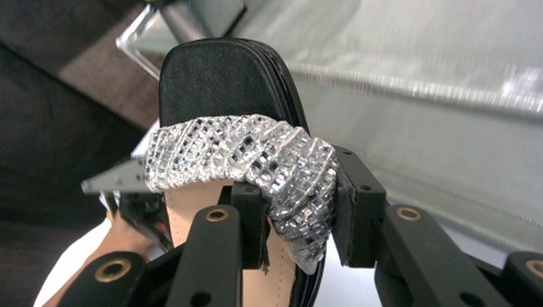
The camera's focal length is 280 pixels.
Between the point at column 337, row 63 and the point at column 87, row 79, which is at greater depth? The point at column 87, row 79
Depth estimate for the point at column 80, row 206, please. Roughly is fine. ~1257 mm
Determine whether the point at column 83, row 49 is located at a distance greater than 2000 mm from the camera. True or false? False
Find the distance between the point at column 53, row 24 and the camera. Roughly is fine. ~1015 mm
hey which is further back, the point at column 23, row 163 or the point at column 506, row 73 The point at column 23, row 163
